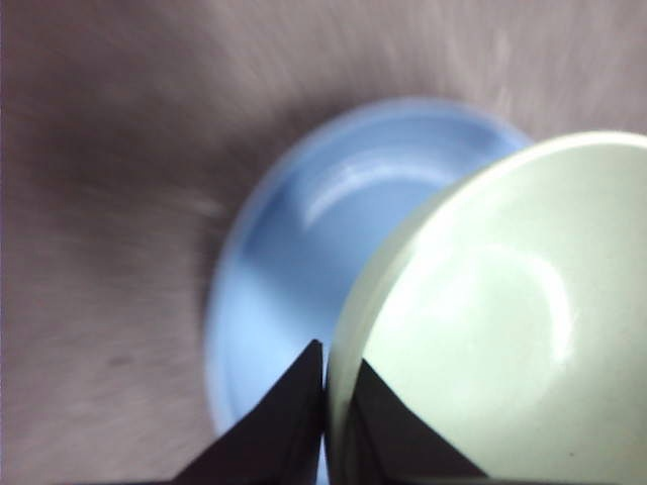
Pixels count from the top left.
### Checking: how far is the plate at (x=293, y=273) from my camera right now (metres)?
0.203 m

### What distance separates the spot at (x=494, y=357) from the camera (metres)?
0.166 m

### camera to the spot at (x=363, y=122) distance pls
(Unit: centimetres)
19.9 cm

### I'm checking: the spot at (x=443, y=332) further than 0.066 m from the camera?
yep

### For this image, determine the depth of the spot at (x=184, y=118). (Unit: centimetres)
19.6 cm

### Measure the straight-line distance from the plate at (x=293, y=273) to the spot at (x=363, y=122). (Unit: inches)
2.9 in

